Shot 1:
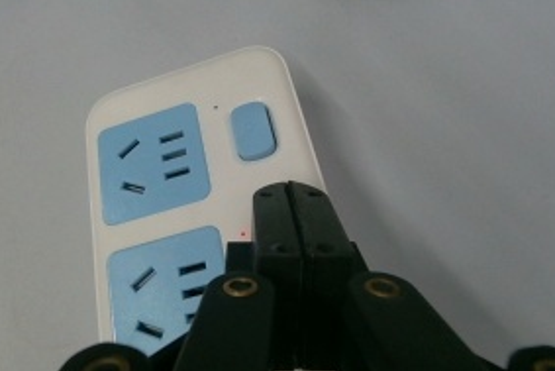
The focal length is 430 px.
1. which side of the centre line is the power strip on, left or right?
left
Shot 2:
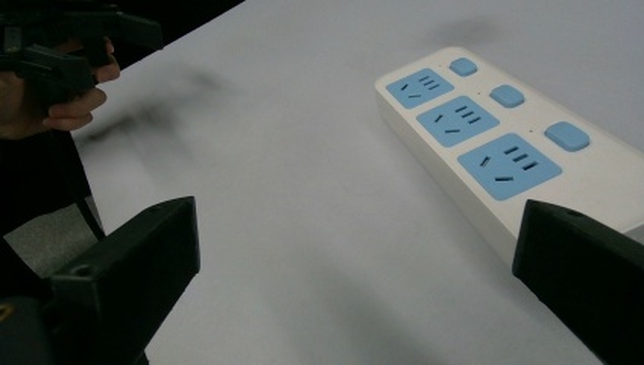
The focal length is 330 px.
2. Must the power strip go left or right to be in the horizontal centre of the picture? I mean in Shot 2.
left
